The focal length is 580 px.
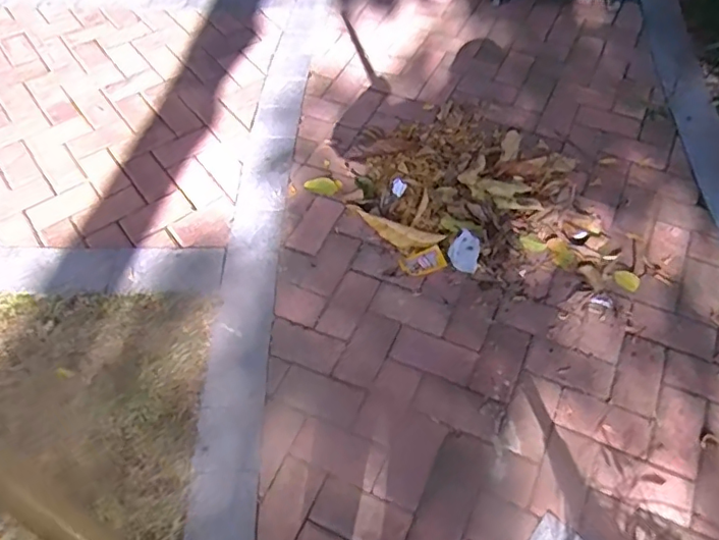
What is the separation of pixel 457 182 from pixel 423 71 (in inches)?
23.67

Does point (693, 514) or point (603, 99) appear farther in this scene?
point (603, 99)

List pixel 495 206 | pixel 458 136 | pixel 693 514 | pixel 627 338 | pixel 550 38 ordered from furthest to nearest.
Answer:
pixel 550 38 → pixel 458 136 → pixel 495 206 → pixel 627 338 → pixel 693 514

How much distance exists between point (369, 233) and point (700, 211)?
0.942 meters

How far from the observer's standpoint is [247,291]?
153.4cm

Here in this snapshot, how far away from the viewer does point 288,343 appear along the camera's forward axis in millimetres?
1419

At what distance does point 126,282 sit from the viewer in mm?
1516

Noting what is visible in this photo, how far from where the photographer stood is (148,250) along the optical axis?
1577mm

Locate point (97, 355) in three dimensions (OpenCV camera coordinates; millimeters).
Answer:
(-646, 209, 1424)

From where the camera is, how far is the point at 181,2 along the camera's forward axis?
2.473 m

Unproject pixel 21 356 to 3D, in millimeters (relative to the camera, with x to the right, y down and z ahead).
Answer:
(-815, 208, 1396)

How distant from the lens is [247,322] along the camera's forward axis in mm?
1466

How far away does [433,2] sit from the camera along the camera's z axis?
2354mm

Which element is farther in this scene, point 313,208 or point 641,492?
point 313,208

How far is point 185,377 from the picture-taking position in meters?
1.376

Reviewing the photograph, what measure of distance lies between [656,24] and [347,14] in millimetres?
1189

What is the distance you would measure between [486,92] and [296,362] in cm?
114.4

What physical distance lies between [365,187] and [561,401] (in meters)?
0.786

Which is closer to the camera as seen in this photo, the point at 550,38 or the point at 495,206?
the point at 495,206

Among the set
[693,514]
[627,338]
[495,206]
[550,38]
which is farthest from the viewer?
[550,38]

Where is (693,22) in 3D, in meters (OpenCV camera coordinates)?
(1.240, -0.918, 2.150)

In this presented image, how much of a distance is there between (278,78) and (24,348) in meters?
1.209

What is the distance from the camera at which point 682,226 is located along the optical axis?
1.599m
